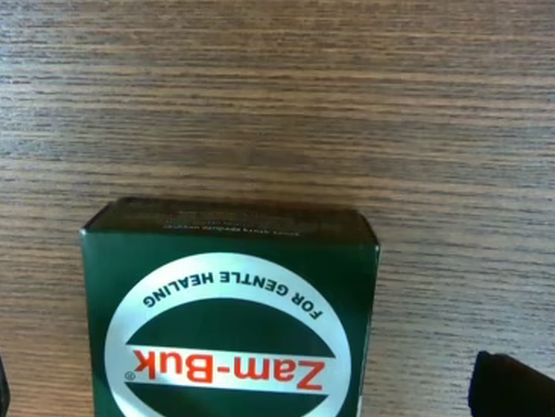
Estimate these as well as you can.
From the wrist cam's point of view, where is the dark green box at [230, 285] relative to the gripper's aim, horizontally and vertically? Left: 0.4 cm, then up: 0.9 cm.
Approach-axis distance from fingertips to the dark green box at [230, 285], please. Approximately 1.7 cm.
